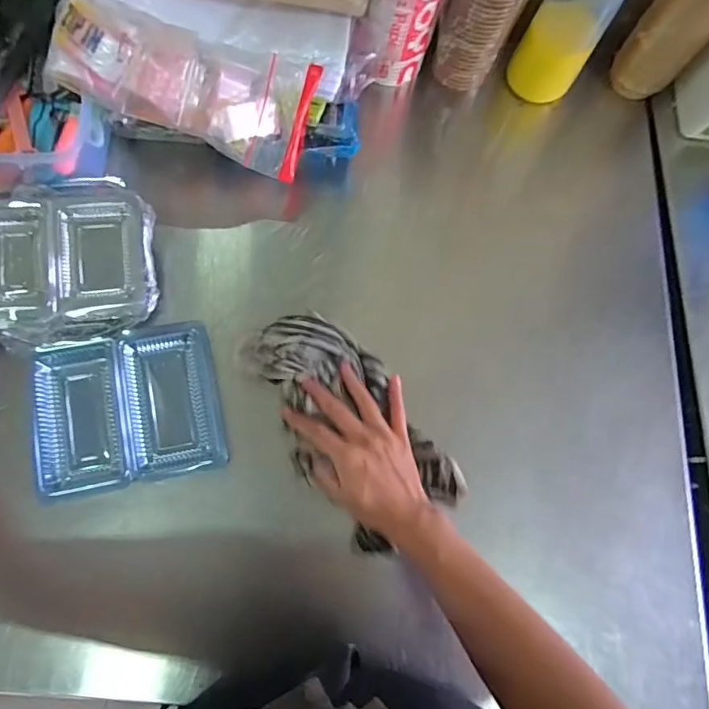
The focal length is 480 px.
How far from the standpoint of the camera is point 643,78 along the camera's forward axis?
0.625 m

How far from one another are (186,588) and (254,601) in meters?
0.123

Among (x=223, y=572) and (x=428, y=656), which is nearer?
(x=428, y=656)

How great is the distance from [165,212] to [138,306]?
0.218 metres

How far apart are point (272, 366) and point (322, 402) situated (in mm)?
63

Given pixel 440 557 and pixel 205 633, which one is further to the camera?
pixel 205 633

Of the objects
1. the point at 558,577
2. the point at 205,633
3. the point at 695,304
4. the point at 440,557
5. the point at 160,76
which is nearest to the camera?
the point at 440,557

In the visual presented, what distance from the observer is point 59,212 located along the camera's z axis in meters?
0.458

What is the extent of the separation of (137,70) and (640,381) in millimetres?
598

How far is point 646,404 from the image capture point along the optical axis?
1.787ft

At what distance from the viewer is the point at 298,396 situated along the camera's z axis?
0.482 metres

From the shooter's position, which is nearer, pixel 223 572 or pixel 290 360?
pixel 290 360

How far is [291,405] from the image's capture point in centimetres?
48.1

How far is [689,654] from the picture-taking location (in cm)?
48.6

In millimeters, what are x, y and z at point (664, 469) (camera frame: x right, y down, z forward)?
(309, 120, 532)

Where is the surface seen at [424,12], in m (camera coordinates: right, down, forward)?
(0.068, -0.357, 0.536)

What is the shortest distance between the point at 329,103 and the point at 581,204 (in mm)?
477

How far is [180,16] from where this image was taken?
1.599 ft

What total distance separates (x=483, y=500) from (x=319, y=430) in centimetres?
22.4

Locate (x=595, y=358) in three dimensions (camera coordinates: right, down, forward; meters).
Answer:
(0.249, 0.006, 0.549)

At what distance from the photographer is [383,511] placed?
435mm

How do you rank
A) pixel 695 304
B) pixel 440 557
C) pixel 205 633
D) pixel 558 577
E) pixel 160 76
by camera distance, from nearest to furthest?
pixel 440 557, pixel 160 76, pixel 558 577, pixel 695 304, pixel 205 633

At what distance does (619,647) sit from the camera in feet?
1.594
